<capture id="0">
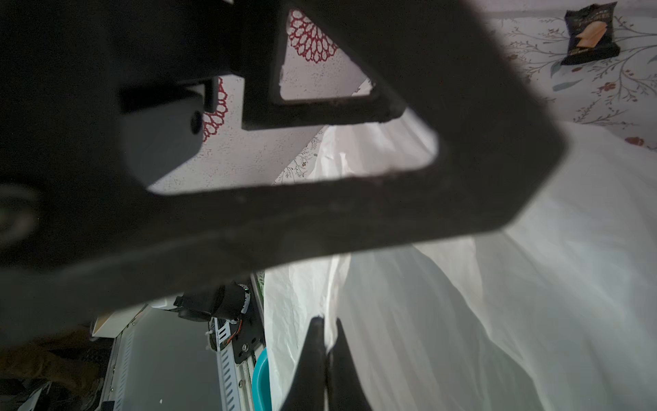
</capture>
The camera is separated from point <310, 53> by sixty centimetres.
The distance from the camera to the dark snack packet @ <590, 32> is thirty-three centimetres.
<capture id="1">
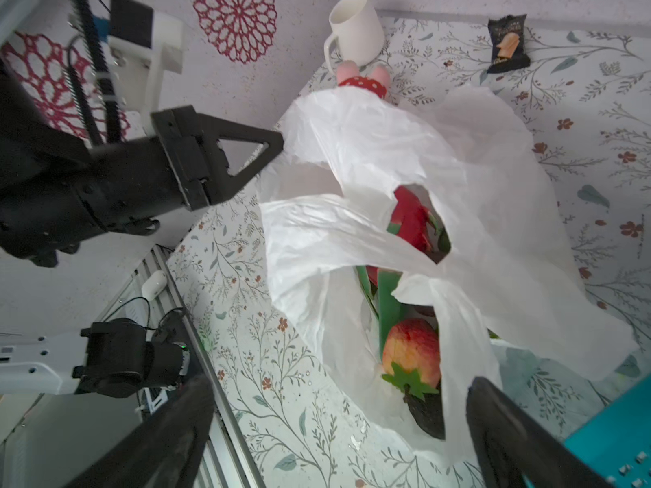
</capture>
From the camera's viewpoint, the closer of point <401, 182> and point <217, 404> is point <401, 182>.
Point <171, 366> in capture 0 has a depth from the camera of fifty-four centimetres.
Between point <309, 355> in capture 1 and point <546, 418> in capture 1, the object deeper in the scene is point <309, 355> in capture 1.
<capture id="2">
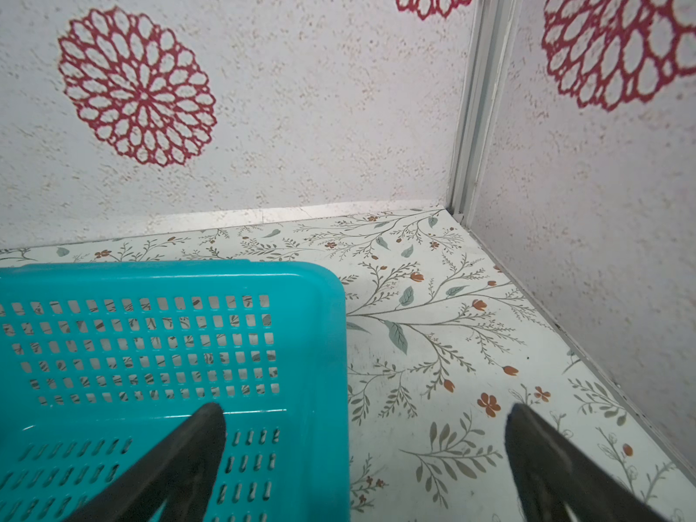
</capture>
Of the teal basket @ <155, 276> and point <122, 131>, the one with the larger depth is point <122, 131>.
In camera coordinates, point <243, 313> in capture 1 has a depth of forty-eight centimetres.
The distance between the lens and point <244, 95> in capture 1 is sixty-four centimetres.
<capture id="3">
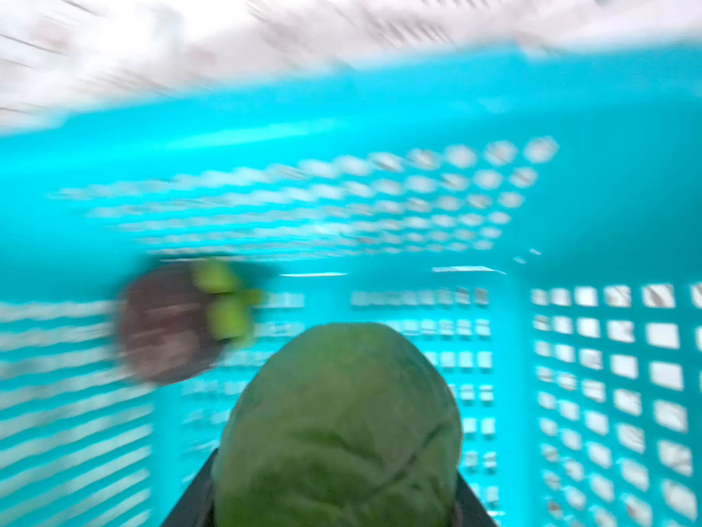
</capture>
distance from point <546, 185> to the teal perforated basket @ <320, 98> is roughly eight centimetres
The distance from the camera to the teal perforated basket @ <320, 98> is nine centimetres.
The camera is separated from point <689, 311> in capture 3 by eleven centimetres.
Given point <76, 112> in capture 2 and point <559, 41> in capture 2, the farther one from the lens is point <76, 112> in capture 2.
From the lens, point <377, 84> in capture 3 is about nine centimetres away.
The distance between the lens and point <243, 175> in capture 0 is seventy-four centimetres.
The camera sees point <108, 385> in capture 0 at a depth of sixty-six centimetres.
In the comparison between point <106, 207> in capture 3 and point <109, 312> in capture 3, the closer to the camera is point <106, 207> in capture 3.
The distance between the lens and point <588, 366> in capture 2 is twenty-four centimetres.
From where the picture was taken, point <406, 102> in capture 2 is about forty-four centimetres away.
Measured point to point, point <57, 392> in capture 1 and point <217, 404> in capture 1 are nineteen centimetres apart.
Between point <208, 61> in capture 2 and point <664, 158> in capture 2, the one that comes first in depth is point <664, 158> in capture 2.
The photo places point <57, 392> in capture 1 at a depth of thirty-four centimetres.
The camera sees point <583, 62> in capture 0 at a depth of thirty-three centimetres.
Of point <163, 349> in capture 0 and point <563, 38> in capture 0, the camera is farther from point <163, 349> in capture 0.
